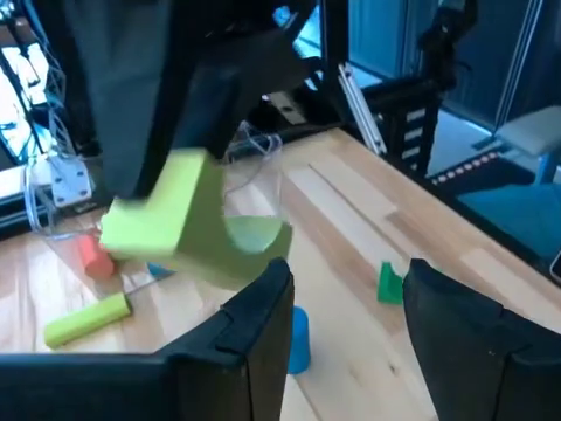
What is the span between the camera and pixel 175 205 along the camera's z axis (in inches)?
4.12

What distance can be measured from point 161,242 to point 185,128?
4.6 centimetres

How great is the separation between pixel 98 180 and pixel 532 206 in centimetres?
73.9

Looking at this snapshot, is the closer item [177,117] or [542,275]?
[177,117]

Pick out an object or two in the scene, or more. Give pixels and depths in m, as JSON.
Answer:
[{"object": "light green bar", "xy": [88, 318], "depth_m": 0.382}]

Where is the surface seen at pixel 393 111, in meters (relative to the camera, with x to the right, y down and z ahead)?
(0.205, -0.179, 0.673)

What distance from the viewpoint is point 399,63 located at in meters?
2.372

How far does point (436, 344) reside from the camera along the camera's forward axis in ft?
0.263

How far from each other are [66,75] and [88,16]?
36.8 centimetres

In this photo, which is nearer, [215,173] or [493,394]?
[493,394]

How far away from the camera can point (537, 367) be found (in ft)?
0.159

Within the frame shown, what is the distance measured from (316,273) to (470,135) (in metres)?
2.013

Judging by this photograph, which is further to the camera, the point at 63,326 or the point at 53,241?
the point at 53,241

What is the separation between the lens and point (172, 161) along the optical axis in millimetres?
112

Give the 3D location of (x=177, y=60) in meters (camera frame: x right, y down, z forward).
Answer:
(-0.029, -0.042, 0.110)

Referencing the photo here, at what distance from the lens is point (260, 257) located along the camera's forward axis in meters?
0.131

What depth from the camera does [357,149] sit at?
1.934 ft

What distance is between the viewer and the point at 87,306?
0.411m
